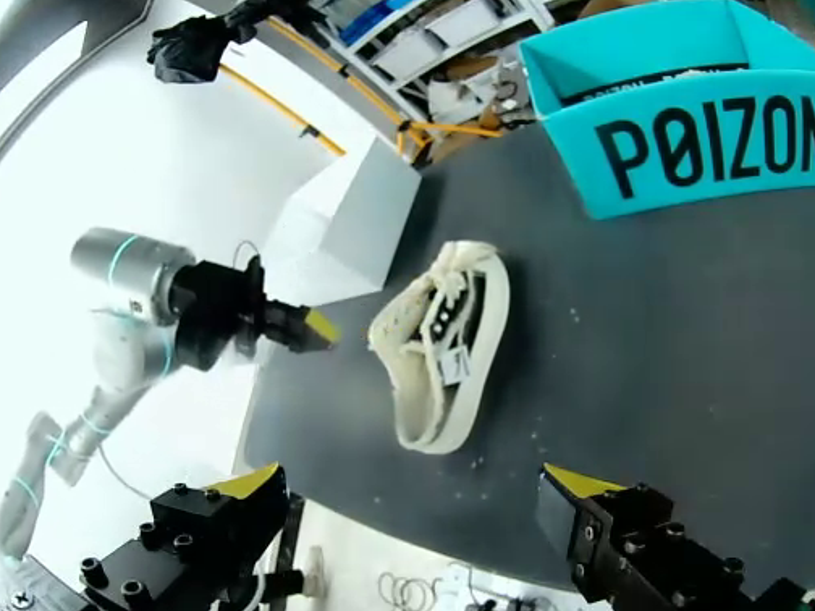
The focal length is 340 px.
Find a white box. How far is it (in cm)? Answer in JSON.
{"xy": [400, 65], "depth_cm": 166.9}
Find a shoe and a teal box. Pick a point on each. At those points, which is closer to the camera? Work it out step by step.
Shoe: pixel (435, 337), depth ~ 33.6 cm
Teal box: pixel (644, 138), depth ~ 21.9 cm
Compare the depths: 21.9 < 33.6
Closer: teal box
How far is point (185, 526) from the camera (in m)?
0.062
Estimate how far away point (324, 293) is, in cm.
65.7
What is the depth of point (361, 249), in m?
0.554
